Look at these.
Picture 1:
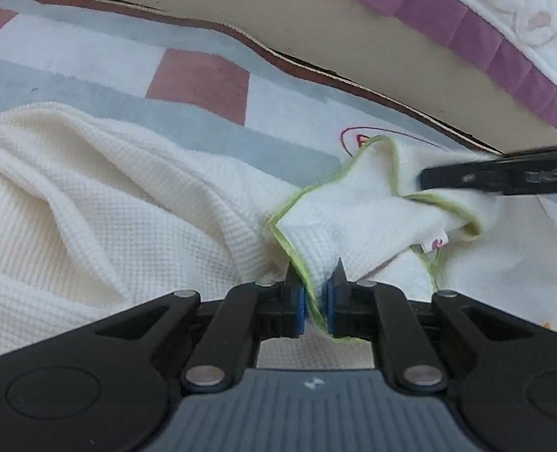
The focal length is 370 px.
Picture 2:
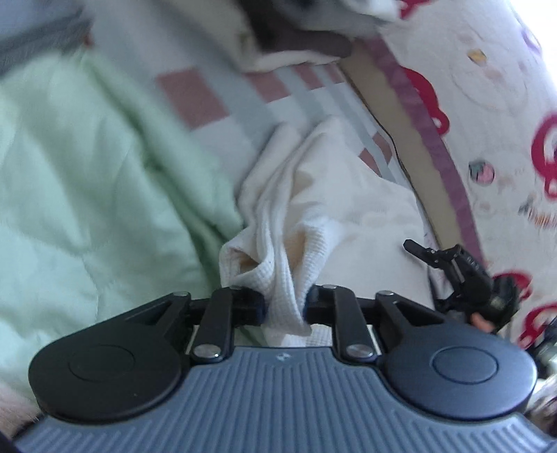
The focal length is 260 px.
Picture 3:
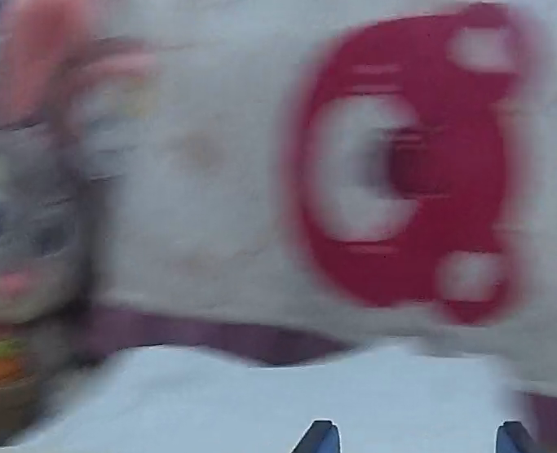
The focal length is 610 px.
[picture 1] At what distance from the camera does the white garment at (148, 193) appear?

Approx. 5.7 inches

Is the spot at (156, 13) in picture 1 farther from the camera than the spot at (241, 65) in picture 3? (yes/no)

No

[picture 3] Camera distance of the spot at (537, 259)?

Approx. 16.0 inches

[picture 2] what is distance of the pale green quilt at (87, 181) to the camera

Approx. 4.6 inches

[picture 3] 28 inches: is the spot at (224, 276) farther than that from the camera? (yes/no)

No

